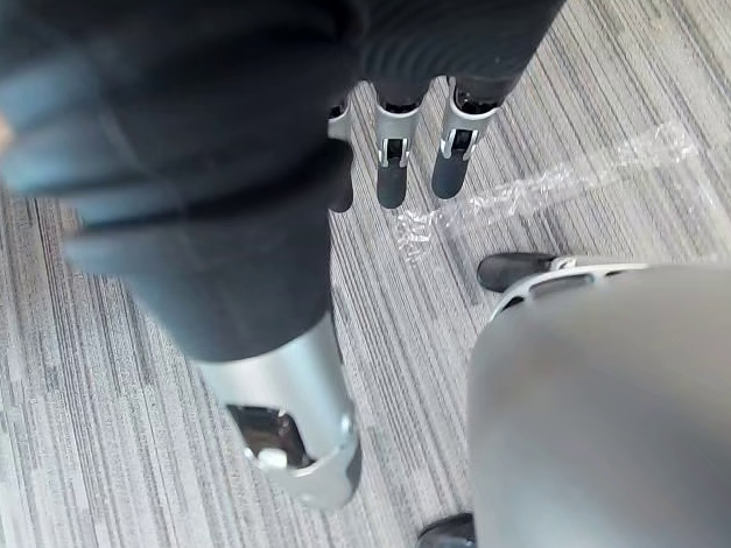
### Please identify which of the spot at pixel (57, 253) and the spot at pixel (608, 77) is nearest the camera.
the spot at pixel (608, 77)

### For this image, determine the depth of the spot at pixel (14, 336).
77.0 centimetres

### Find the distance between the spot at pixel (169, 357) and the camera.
65.6 centimetres

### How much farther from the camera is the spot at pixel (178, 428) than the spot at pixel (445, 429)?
8.3 centimetres

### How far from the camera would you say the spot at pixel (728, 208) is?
49.4 centimetres

